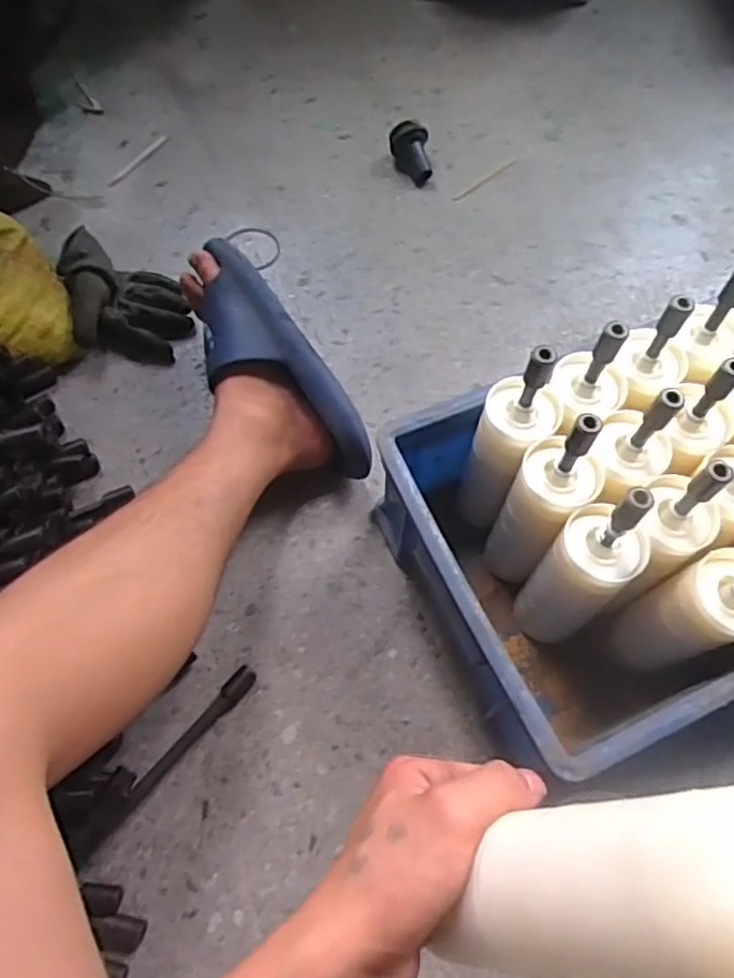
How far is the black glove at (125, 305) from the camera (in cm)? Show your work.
Edge pixels: (59, 254), (194, 333)
Real size: about 17.9 cm
Size in the image = sqrt((194 - 59)^2 + (333 - 254)^2) = 156 px
Focal length: about 670 px
Distance from the camera = focal length * real size / size in the image = 670 * 17.9 / 156 = 76.9 cm
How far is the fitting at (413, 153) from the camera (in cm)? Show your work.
Edge pixels: (409, 120), (417, 187)
Real size: about 9.0 cm
Size in the image = sqrt((417 - 409)^2 + (187 - 120)^2) = 67 px
Distance from the camera = focal length * real size / size in the image = 670 * 9.0 / 67 = 90.0 cm
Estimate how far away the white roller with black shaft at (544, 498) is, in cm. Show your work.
Edge pixels: (602, 422), (483, 559)
Real size: about 14.8 cm
Size in the image = sqrt((602 - 483)^2 + (559 - 422)^2) = 181 px
Distance from the camera = focal length * real size / size in the image = 670 * 14.8 / 181 = 54.8 cm
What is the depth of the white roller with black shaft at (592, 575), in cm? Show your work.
Edge pixels: (518, 626), (653, 497)
Real size: about 14.7 cm
Size in the image = sqrt((653 - 518)^2 + (626 - 497)^2) = 187 px
Distance from the camera = focal length * real size / size in the image = 670 * 14.7 / 187 = 52.7 cm
